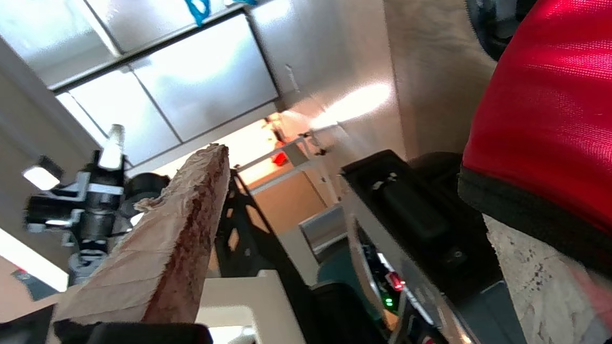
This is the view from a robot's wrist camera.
[INFO] the point at [427, 284] depth: 34.4 centimetres
[INFO] the point at [451, 203] depth from viewpoint: 40.5 centimetres
[INFO] the point at [502, 330] depth from viewpoint: 29.5 centimetres
[INFO] further back: the point at [463, 128] or the point at [450, 194]: the point at [463, 128]
[INFO] depth to the point at [483, 319]: 29.9 centimetres
